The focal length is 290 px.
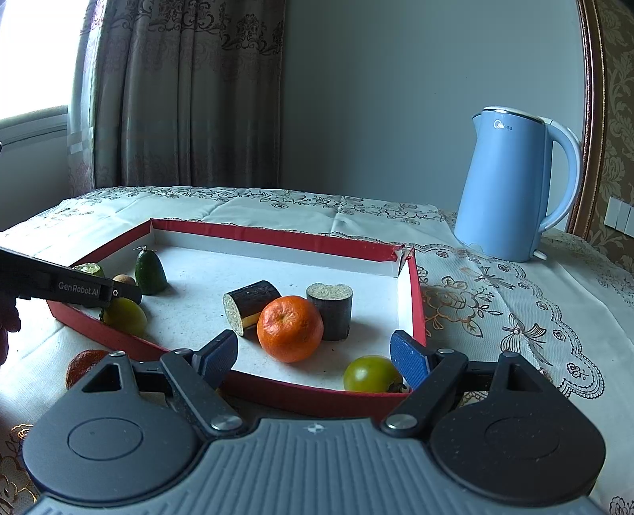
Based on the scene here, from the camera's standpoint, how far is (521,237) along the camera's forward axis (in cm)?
37.2

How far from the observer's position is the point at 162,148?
0.827 m

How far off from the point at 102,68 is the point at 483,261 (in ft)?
3.378

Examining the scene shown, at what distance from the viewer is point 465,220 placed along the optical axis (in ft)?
1.435

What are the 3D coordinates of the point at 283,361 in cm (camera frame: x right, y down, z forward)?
(-2.2, 6.8, 18.7)

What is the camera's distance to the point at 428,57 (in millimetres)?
858

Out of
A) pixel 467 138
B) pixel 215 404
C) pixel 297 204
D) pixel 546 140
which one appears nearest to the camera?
pixel 215 404

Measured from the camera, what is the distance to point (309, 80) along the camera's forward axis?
3.677ft

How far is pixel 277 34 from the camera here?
107.7 centimetres

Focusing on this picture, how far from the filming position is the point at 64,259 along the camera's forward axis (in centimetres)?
29.3

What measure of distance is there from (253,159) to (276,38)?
1.982ft

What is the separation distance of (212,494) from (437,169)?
113.3 centimetres

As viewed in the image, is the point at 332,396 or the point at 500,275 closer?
the point at 332,396

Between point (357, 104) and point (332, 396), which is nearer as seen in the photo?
point (332, 396)

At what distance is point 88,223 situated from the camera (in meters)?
0.416

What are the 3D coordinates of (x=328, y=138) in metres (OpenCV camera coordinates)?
(0.048, -0.496, 1.171)

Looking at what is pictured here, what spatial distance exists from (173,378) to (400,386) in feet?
0.393

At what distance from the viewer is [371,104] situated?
103.7 centimetres

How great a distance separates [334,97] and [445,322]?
1110 millimetres

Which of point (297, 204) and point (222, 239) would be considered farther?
point (297, 204)

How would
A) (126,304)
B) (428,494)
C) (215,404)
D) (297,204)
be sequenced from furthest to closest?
(297,204) > (126,304) > (215,404) > (428,494)

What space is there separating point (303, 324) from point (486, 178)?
0.371 meters

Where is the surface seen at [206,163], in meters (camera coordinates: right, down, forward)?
(-0.396, -0.339, 0.988)
